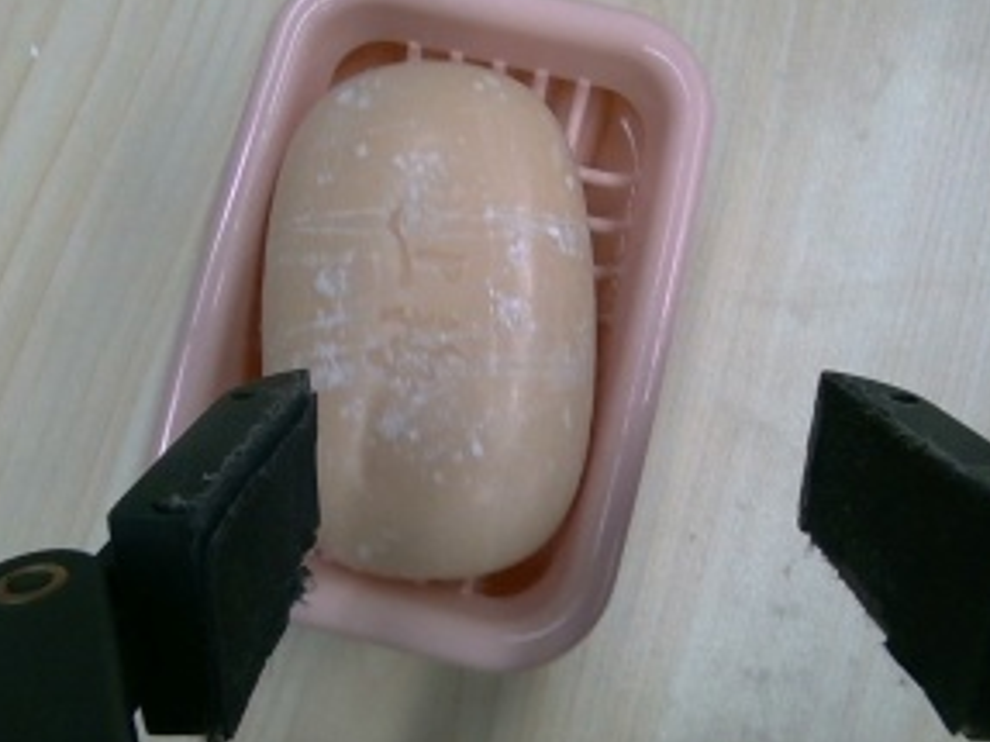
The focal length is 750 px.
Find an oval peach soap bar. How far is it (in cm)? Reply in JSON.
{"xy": [429, 260], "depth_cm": 12.1}
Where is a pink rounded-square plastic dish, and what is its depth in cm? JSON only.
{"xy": [377, 15], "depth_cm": 14.4}
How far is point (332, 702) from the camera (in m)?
0.16
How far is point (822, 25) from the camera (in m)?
0.17
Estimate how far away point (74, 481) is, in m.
0.16
